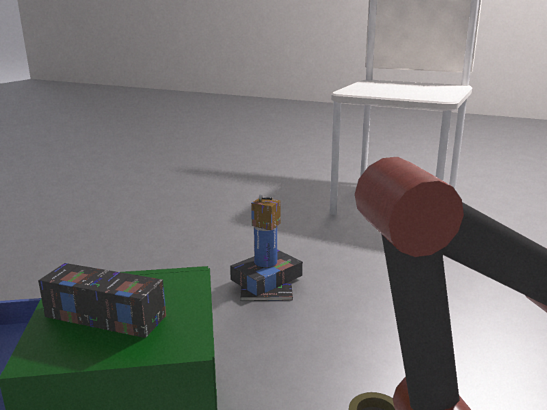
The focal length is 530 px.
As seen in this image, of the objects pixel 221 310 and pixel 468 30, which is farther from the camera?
pixel 468 30

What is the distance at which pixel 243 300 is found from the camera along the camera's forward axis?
1.448m

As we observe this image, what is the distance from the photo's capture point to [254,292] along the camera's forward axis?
4.772 ft

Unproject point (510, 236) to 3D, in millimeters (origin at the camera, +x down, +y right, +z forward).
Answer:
(44, 339, 755)

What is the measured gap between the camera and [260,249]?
147.7cm

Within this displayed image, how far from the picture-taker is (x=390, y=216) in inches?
26.03

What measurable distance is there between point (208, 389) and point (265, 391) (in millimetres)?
327

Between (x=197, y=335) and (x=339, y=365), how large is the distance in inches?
18.03

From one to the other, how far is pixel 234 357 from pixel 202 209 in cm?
95.1

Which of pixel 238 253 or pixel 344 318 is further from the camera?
pixel 238 253

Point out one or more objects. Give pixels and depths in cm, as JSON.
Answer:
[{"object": "can", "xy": [265, 247], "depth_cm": 147.2}, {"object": "box", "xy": [266, 214], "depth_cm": 143.5}]

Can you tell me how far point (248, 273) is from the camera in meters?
1.469

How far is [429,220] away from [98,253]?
51.49 inches

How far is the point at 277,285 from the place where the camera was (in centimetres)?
149.2

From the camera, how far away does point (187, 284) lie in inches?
39.65

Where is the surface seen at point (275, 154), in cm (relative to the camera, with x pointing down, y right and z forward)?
(-27.4, 0.9, 284.2)

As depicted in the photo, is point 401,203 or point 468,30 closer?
point 401,203

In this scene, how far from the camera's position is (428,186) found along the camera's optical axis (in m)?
0.658
